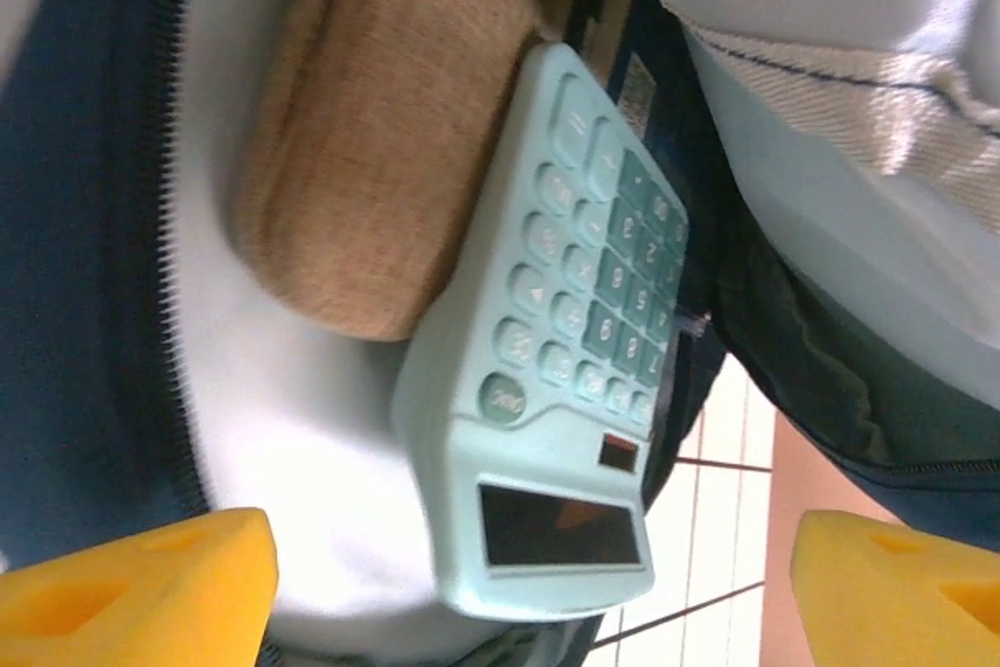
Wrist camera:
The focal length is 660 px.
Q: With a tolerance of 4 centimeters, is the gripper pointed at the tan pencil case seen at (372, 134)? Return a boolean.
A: false
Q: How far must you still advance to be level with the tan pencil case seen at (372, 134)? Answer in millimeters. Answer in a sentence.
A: The fingertips would draw even with the tan pencil case seen at (372, 134) after a forward move of 75 millimeters.
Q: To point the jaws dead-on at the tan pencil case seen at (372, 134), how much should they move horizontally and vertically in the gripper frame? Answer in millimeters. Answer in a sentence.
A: The in-plane displacement from the gripper axis to the tan pencil case seen at (372, 134) amounts to 35 millimeters left and 42 millimeters up.
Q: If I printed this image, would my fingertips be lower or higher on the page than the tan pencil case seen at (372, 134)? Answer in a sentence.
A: In the image, the fingertips appear lower than the tan pencil case seen at (372, 134).
